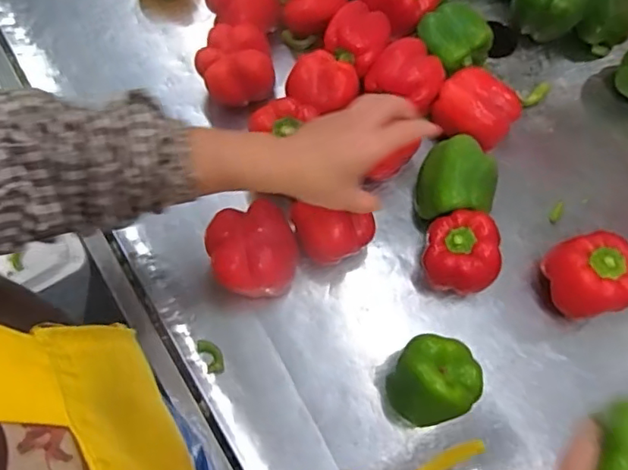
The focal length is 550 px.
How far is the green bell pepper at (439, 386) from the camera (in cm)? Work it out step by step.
Edges: (385, 380), (483, 380)
Physical size ≈ 9.2 cm
Apparent size = 483 - 385 = 98 px
Depth = focal length * physical size / apparent size = 550 * 9.2 / 98 = 51.6 cm
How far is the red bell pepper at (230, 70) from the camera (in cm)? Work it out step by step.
Edges: (234, 24), (234, 107)
Physical size ≈ 9.5 cm
Apparent size = 107 - 24 = 83 px
Depth = focal length * physical size / apparent size = 550 * 9.5 / 83 = 63.0 cm
